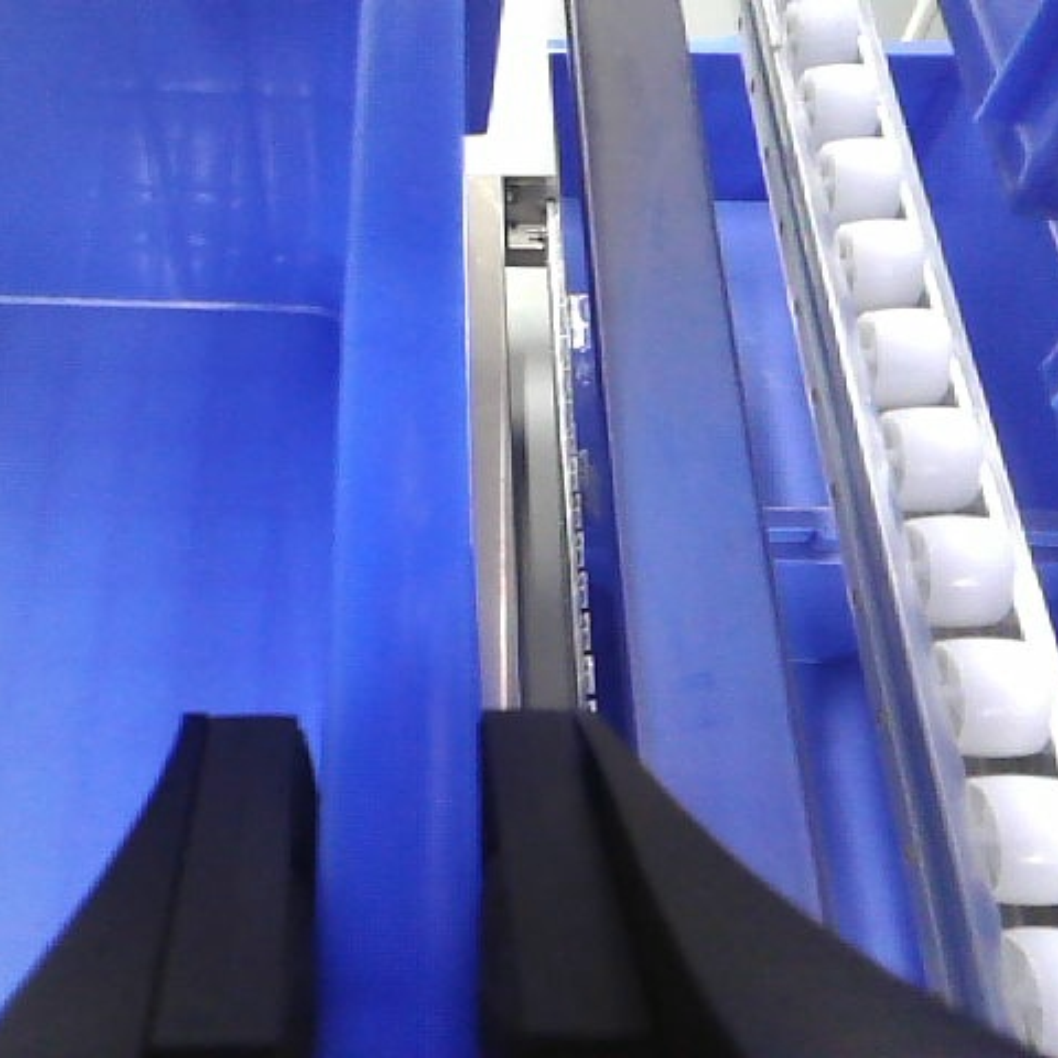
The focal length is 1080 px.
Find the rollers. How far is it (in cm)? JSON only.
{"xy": [911, 455], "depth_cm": 30.7}
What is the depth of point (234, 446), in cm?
30.6
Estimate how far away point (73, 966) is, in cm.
7.6
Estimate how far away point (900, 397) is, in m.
0.323
